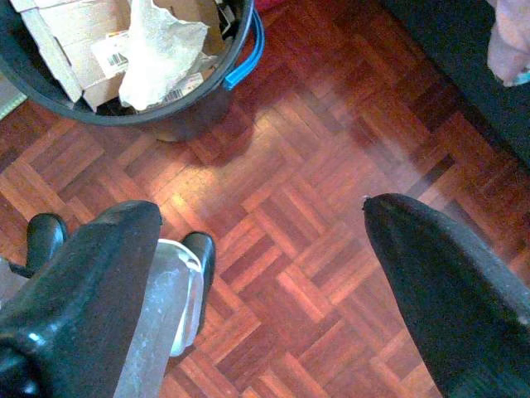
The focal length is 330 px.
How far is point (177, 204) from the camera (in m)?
0.660
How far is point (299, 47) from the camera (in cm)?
65.2
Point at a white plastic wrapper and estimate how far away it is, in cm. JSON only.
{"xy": [164, 46], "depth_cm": 46.3}
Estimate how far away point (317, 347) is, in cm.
65.2
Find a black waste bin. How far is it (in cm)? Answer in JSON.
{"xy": [22, 65], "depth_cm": 38.1}
